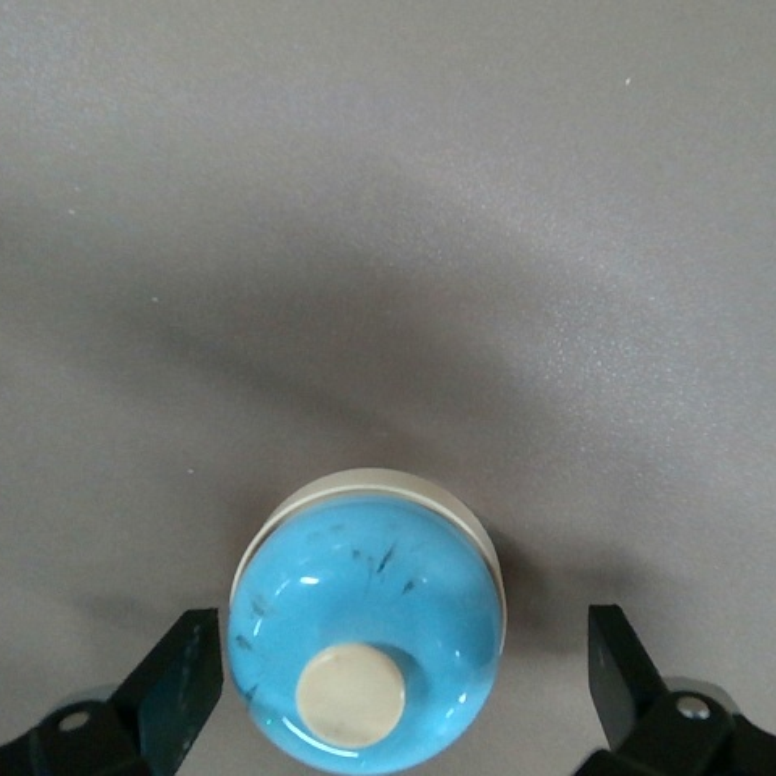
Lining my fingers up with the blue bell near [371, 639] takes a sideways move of 0.3 centimetres left.
